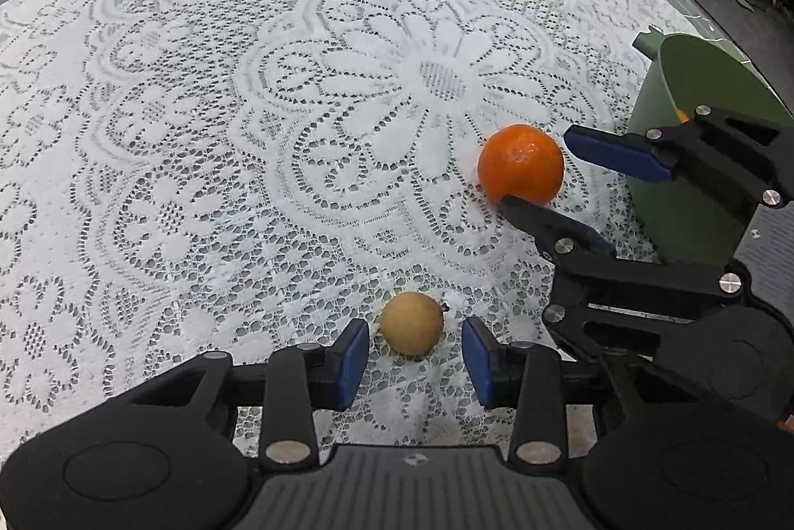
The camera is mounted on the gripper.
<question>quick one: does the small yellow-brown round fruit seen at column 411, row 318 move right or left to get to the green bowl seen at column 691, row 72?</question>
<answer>Right.</answer>
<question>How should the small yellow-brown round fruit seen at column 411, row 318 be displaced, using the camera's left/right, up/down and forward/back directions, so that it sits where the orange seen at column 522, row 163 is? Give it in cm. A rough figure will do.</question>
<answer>Right by 5 cm, up by 6 cm, forward by 3 cm.</answer>
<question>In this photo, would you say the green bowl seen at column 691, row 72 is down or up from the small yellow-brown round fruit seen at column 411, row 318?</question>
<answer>Up.</answer>
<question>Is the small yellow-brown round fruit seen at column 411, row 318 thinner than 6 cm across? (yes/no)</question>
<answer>Yes.</answer>
